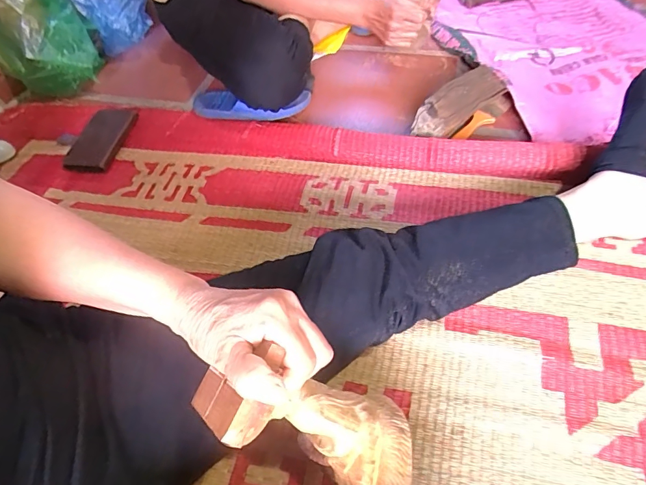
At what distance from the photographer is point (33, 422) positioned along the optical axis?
0.941 feet

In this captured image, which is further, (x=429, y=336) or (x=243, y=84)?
(x=243, y=84)

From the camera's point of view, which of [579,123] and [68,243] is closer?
[68,243]

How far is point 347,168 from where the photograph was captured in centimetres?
66.5

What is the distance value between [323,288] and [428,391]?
0.550 feet

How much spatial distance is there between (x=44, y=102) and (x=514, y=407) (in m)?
0.986

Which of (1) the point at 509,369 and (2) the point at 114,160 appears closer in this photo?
(1) the point at 509,369

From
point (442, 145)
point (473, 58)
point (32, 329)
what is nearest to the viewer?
point (32, 329)

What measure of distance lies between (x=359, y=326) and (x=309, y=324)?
5.05 inches

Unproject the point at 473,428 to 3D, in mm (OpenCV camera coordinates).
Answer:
(156, 193, 421)

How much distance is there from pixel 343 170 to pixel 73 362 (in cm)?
45.6

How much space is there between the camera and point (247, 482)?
1.344 ft

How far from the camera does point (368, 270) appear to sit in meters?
0.413

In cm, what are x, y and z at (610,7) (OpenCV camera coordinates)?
(62.3, -50.8, 88.2)

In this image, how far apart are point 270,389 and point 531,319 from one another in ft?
1.192

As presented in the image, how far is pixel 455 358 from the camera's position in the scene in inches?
18.42

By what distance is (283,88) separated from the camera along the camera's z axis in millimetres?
643

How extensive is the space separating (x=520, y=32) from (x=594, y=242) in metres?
0.547

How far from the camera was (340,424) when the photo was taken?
31.5cm

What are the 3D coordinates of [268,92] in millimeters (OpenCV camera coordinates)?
(-87, -241, 661)

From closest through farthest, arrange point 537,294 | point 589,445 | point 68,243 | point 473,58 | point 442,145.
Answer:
point 68,243 < point 589,445 < point 537,294 < point 442,145 < point 473,58

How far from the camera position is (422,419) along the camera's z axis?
17.03 inches

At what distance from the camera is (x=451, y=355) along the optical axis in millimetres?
470
